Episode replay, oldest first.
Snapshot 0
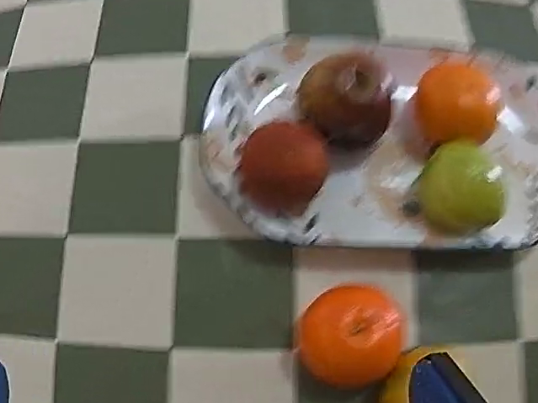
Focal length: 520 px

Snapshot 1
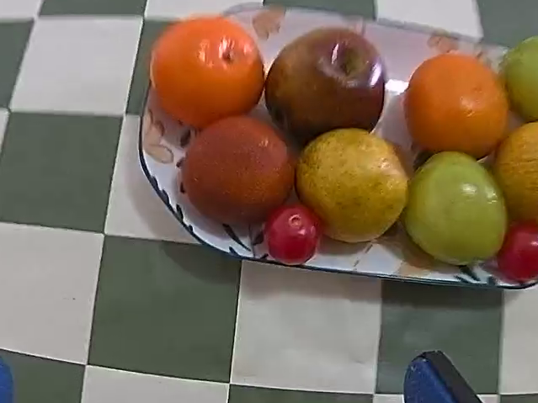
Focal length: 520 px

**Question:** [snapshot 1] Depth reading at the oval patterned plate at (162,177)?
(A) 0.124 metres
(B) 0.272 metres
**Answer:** B

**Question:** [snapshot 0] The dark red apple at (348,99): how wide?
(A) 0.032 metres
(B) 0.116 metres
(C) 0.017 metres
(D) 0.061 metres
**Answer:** D

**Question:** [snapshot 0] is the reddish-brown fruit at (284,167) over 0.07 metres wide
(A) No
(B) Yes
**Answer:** A

